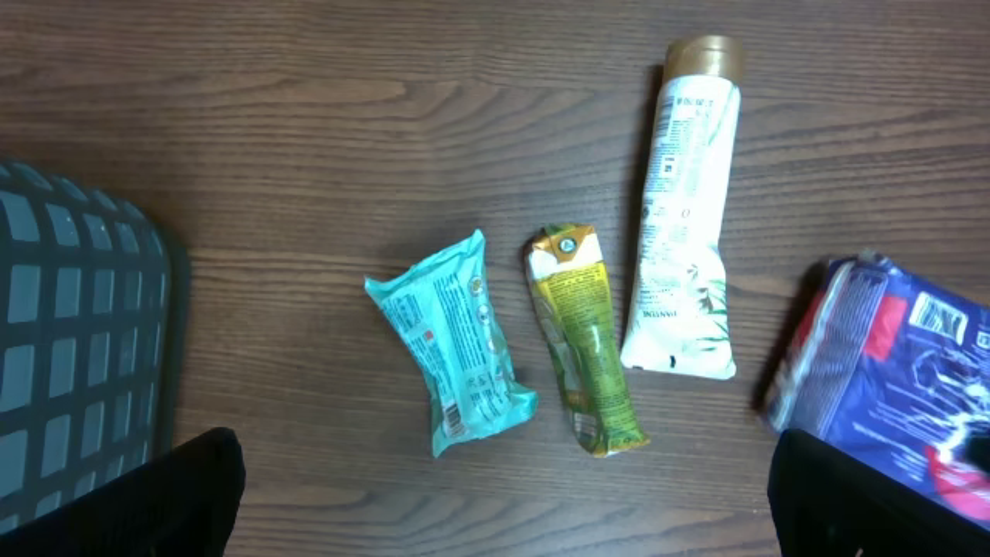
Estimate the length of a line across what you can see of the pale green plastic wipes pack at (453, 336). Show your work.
Real size ≈ 12.0 cm
Edges: (423, 261), (494, 434)
Apparent size = √((494 − 423)² + (434 − 261)²) = 187 px
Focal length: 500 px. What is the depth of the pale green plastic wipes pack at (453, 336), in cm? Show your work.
Depth = focal length × real size / apparent size = 500 × 12.0 / 187 = 32.1 cm
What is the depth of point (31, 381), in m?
0.214
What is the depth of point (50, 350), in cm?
22.2
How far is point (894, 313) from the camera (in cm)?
28.1
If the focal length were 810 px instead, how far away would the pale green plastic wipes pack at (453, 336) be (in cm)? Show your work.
Depth = focal length × real size / apparent size = 810 × 12.0 / 187 = 52.0 cm
